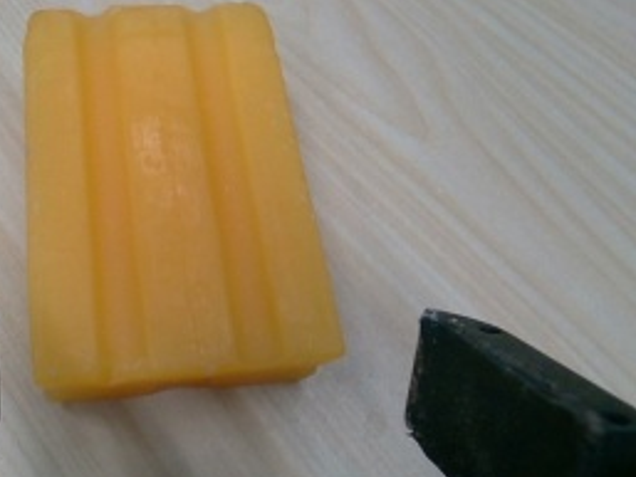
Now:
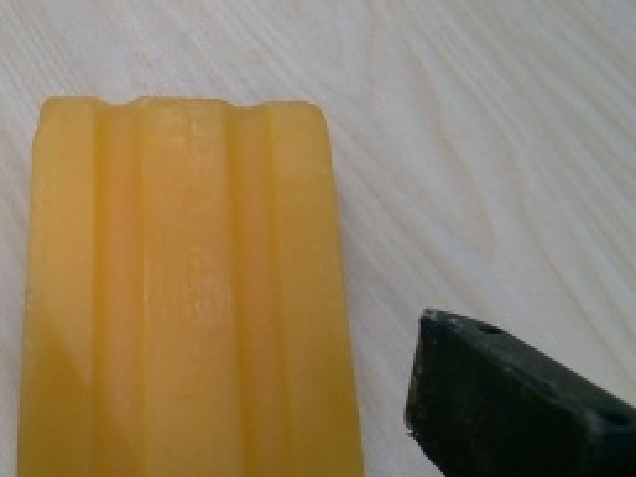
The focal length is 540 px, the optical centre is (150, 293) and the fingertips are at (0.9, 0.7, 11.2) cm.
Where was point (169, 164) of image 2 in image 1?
[142, 72]
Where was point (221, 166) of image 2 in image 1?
[186, 72]
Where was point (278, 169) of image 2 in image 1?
[234, 71]
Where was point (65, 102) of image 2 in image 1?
[47, 15]
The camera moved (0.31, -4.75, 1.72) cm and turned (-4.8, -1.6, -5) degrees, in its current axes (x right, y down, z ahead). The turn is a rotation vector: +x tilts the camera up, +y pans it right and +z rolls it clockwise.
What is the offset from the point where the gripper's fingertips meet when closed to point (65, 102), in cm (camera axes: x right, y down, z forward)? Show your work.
Match in image 1: (47, 15)
Lens distortion: small
Without the rotation = (47, 15) rotated by (4.8, 1.6, 5) degrees = (86, -51)
Disparity in y = -51 - 102 = -153 px
Pixels from centre = -51 - 293 = -344 px
Depth = (focal length * move down - pixels from centre * move ahead) / disparity = (540 * (-4.75) - (-344) * 1.72) / (-153) = (-2565 - (-591.68)) / (-153) = -1973.32 / (-153) = 12.9 cm
Right of the camera = (x - centre x) * depth / focal length = (65 - 150) * 12.9 / 540 = -2.0 cm
Down from the camera = (y - centre y) * depth / focal length = (102 - 293) * 12.9 / 540 = -4.6 cm
From the fingertips = (right, down, depth) - fingertips = (-2.0, -4.6, 12.9) - (0.9, 0.7, 11.2) = (-2.9, -5.3, 1.7) cm
Would closing now pinch that exact spot? no
